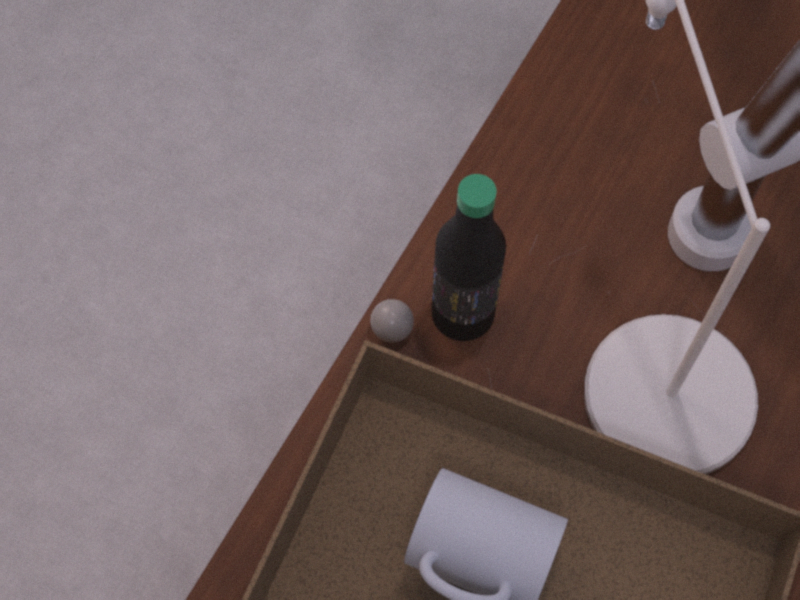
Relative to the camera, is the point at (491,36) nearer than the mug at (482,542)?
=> no
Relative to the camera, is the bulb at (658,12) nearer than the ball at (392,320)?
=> yes
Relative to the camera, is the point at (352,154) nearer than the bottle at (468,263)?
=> no
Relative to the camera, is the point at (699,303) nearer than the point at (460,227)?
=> no
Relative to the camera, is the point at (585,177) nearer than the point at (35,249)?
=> yes
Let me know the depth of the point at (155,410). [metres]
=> approx. 2.1 m
